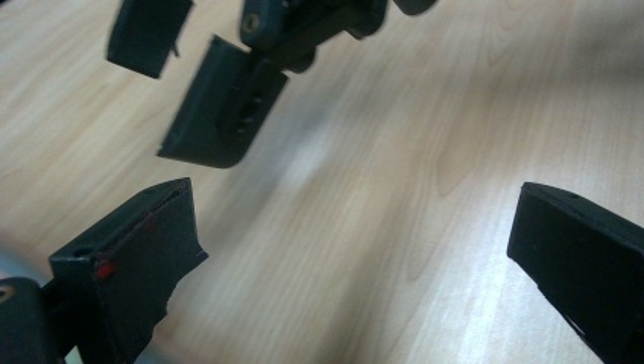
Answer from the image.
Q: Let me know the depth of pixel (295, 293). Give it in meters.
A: 0.187 meters.
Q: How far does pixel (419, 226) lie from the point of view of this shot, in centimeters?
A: 20.1 centimeters.
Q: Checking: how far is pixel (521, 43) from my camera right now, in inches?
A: 10.7 inches.
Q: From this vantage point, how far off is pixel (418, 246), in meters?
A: 0.196 meters.
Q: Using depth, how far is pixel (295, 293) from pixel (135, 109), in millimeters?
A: 195 millimeters.
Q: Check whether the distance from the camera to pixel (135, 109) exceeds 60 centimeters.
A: No.
